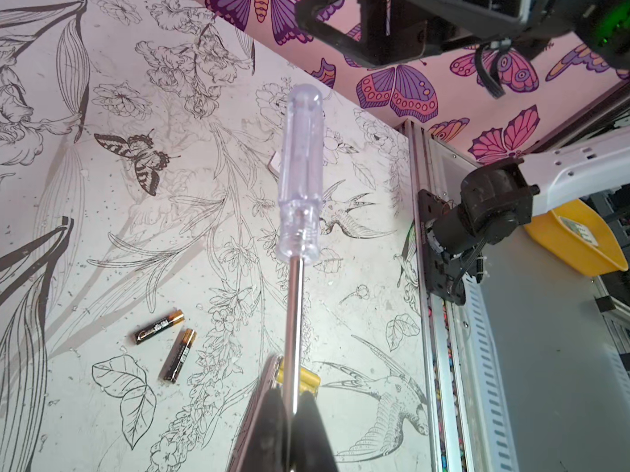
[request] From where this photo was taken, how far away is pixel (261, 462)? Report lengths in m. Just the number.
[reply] 0.065
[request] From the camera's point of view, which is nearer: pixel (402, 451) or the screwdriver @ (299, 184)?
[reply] screwdriver @ (299, 184)
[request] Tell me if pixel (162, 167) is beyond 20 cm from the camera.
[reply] Yep
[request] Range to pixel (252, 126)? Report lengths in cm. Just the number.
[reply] 44.2
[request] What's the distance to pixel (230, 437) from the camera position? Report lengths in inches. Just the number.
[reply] 9.8
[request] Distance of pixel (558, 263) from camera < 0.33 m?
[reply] Nope
